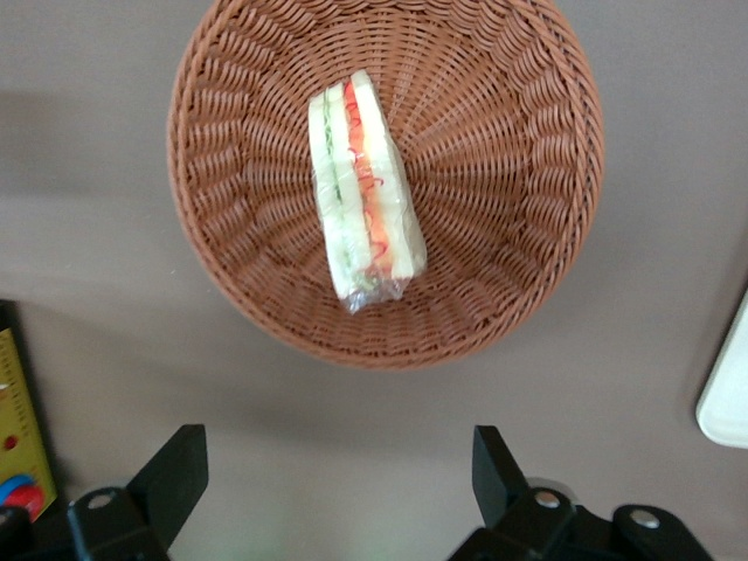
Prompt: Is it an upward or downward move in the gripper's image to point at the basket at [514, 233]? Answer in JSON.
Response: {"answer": "up"}

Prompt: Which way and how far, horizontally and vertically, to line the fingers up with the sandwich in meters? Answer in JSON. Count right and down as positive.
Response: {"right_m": 0.004, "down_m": -0.089}

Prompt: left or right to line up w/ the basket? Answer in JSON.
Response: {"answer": "right"}

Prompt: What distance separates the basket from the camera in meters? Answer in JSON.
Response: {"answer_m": 0.344}

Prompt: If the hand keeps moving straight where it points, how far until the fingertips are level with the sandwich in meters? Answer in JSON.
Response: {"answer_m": 0.119}

